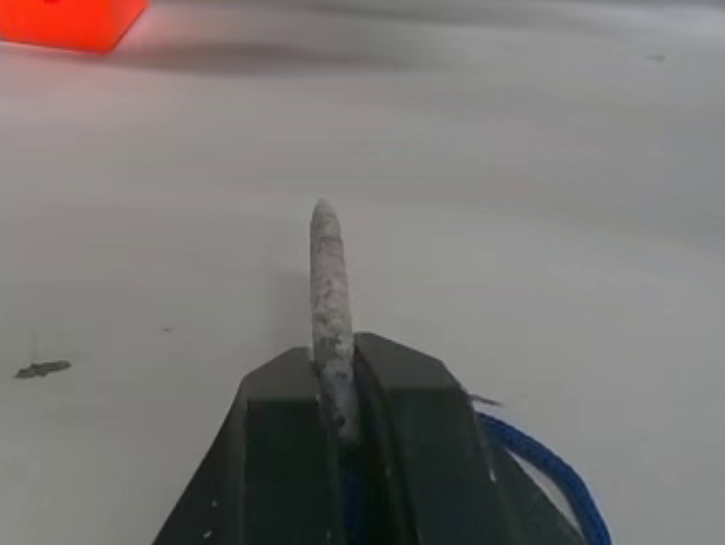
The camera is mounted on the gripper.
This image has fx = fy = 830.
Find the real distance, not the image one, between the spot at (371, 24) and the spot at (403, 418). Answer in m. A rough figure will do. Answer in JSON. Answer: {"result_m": 0.16}
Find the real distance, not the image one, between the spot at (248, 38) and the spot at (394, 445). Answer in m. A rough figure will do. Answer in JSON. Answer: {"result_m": 0.15}
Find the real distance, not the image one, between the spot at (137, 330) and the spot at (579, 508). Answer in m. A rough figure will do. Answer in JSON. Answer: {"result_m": 0.07}
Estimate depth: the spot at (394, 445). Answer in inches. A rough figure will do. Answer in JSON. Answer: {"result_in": 3}
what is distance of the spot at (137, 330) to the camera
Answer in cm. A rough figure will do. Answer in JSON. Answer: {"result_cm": 12}
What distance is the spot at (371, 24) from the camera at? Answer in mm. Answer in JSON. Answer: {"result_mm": 212}
